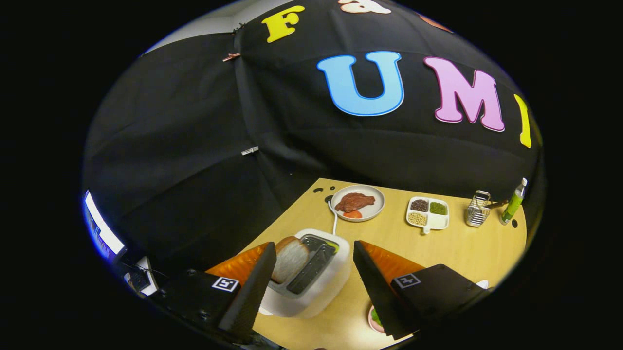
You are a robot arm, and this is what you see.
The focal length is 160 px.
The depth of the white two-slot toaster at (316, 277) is 8 inches.
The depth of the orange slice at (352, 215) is 22 inches.
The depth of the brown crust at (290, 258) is 9 inches.
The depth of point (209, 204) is 25 inches.
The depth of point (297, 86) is 24 inches.
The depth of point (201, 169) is 23 inches.
